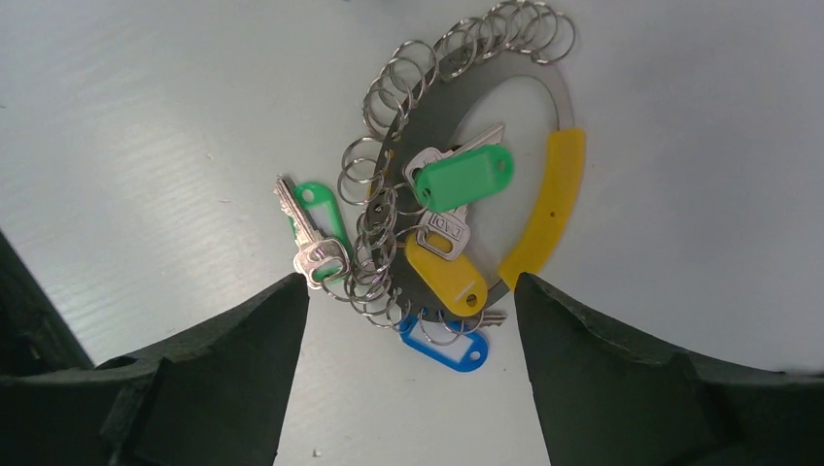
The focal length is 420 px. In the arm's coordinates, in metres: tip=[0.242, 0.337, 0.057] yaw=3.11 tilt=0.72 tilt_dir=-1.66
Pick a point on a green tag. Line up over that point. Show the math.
Green tag: at (470, 175)
Spot straight below the gripper: (406, 256)
Gap right in the image ≈ 0.030 m
Gap up in the image ≈ 0.035 m
Image right, in the arm's axes = (cos(yaw), sin(yaw)) = (cos(3.11), sin(3.11)) = (-1.000, 0.032)
Image up, in the arm's axes = (-sin(yaw), cos(yaw)) = (-0.032, -1.000)
Move = gap right * image right + gap up * image up = 0.030 * (-1.000, 0.032) + 0.035 * (-0.032, -1.000) = (-0.031, -0.034) m
New position = tip + move = (0.242, 0.337) + (-0.031, -0.034) = (0.211, 0.303) m
Length of the move = sqrt((-0.031)^2 + (-0.034)^2) = 0.046 m
Lined up already (within 0.02 m)? 0.046 >= 0.02, so no
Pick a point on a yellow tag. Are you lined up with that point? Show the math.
Yellow tag: at (453, 279)
Spot straight below the gripper: (406, 256)
Gap right in the image ≈ 0.022 m
Gap up in the image ≈ -0.011 m
Image right, in the arm's axes = (cos(yaw), sin(yaw)) = (cos(3.11), sin(3.11)) = (-1.000, 0.032)
Image up, in the arm's axes = (-sin(yaw), cos(yaw)) = (-0.032, -1.000)
Move = gap right * image right + gap up * image up = 0.022 * (-1.000, 0.032) + (-0.011) * (-0.032, -1.000) = (-0.022, 0.012) m
New position = tip + move = (0.242, 0.337) + (-0.022, 0.012) = (0.220, 0.349) m
Length of the move = sqrt((-0.022)^2 + 0.012^2) = 0.025 m
Lined up (within 0.02 m)? 0.025 >= 0.02, so no
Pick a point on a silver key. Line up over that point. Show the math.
Silver key: at (322, 251)
Spot straight below the gripper: (406, 256)
Gap right in the image ≈ -0.038 m
Gap up in the image ≈ 0.000 m
Image right, in the arm's axes = (cos(yaw), sin(yaw)) = (cos(3.11), sin(3.11)) = (-1.000, 0.032)
Image up, in the arm's axes = (-sin(yaw), cos(yaw)) = (-0.032, -1.000)
Move = gap right * image right + gap up * image up = -0.038 * (-1.000, 0.032) + 0.000 * (-0.032, -1.000) = (0.038, -0.001) m
New position = tip + move = (0.242, 0.337) + (0.038, -0.001) = (0.280, 0.336) m
Length of the move = sqrt(0.038^2 + (-0.001)^2) = 0.038 m
Lined up already (within 0.02 m)? 0.038 >= 0.02, so no
